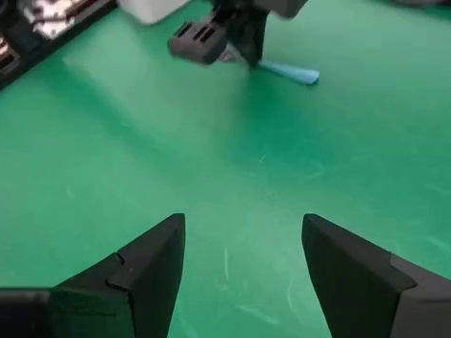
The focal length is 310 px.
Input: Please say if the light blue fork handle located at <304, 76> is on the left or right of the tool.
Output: Right
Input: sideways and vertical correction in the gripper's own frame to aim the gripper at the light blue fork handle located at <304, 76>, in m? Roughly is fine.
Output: Right by 0.09 m and up by 0.04 m
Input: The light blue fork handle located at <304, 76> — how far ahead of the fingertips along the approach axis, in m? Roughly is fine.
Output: ~0.28 m
